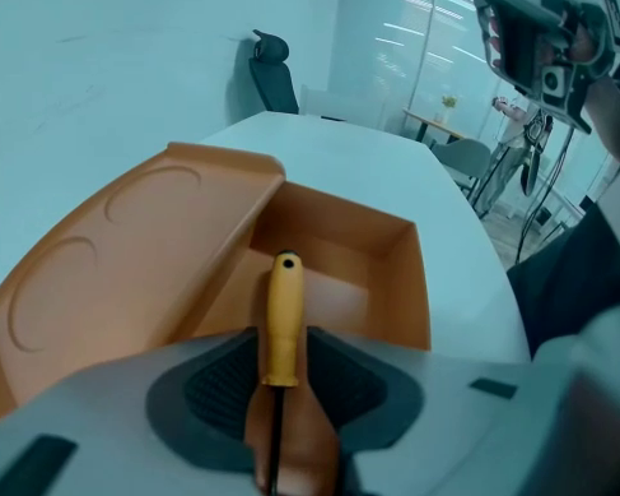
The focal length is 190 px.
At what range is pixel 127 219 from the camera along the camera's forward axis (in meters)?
0.097

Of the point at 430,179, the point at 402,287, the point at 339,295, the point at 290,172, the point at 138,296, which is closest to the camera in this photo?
the point at 138,296

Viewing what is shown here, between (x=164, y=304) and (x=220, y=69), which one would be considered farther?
(x=220, y=69)

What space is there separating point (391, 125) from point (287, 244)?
269.0cm

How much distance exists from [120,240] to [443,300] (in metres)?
0.276

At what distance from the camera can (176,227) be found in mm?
103

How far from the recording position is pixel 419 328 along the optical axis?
104 millimetres

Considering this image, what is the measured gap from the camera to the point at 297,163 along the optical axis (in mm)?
327

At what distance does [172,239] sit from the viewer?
0.318 ft

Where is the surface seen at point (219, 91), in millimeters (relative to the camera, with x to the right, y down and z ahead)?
(-392, -713, 646)

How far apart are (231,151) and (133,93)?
552mm

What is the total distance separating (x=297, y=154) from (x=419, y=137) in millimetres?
2041

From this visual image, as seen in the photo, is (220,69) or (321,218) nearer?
(321,218)

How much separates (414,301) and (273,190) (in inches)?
5.05

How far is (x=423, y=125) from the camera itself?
5.282 ft

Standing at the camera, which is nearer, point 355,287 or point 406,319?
point 406,319

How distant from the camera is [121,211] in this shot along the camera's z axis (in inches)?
3.92

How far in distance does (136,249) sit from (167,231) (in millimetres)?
22

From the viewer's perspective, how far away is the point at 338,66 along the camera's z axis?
179.1cm

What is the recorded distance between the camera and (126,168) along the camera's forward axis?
1.245ft

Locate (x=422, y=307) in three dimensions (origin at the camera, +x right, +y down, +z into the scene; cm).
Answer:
(6.8, 3.6, 10.8)

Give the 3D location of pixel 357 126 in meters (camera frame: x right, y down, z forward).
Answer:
(0.174, -0.418, 0.595)

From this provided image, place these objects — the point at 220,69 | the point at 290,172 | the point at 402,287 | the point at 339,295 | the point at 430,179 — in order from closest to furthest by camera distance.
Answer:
the point at 402,287, the point at 339,295, the point at 290,172, the point at 430,179, the point at 220,69
